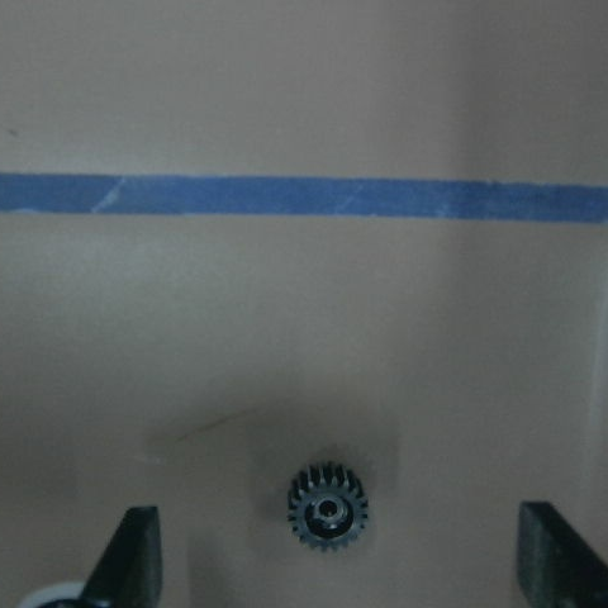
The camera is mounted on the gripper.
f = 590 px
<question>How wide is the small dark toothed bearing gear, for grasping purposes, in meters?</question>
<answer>Roughly 0.021m</answer>
